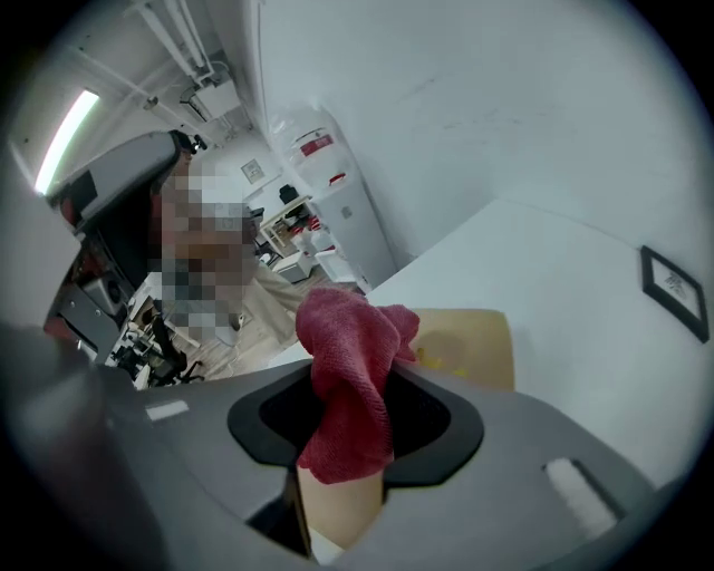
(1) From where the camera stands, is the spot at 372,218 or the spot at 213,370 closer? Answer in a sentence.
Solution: Looking at the spot at 372,218 and the spot at 213,370, the camera sits closer to the spot at 372,218.
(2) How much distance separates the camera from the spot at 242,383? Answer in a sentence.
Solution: In this image, the depth of the spot at 242,383 is roughly 0.060 meters.
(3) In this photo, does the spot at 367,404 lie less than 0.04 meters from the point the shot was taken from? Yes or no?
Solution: no
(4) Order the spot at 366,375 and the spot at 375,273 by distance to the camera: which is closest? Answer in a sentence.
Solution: Of the two, the spot at 366,375 and the spot at 375,273, the one nearest the camera is the spot at 366,375.
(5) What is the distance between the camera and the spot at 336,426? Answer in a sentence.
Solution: The spot at 336,426 lies at roughly 0.071 meters from the camera.
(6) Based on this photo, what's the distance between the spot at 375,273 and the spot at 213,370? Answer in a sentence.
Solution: Going straight from the spot at 375,273 to the spot at 213,370 covers 2.143 meters.
